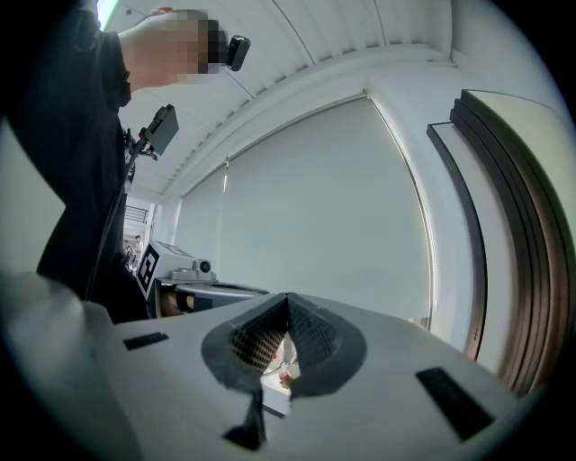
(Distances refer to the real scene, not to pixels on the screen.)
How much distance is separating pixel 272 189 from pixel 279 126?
0.720m

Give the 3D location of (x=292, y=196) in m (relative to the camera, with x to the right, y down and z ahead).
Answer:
(0.041, -0.249, 1.051)

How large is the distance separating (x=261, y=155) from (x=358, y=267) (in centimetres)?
136.9

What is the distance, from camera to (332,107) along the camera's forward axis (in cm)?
98.7

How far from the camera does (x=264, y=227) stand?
1.153 m

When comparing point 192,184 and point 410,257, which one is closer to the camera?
point 410,257

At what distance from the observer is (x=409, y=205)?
25.11 inches

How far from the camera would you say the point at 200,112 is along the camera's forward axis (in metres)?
1.172

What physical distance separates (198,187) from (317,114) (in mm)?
2119

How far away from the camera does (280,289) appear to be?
0.980m

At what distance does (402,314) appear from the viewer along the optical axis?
558 mm

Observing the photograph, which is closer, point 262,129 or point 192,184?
point 262,129

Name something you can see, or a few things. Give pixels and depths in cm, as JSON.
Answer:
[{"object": "blind", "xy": [315, 207], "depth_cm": 94.3}]

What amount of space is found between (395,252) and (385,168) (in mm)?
529

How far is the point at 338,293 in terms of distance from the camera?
0.771 meters

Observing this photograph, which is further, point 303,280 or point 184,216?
point 184,216

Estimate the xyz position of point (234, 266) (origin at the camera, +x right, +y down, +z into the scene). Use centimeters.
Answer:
(-52.7, 37.3, 127.4)

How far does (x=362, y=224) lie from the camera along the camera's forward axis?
2.519ft
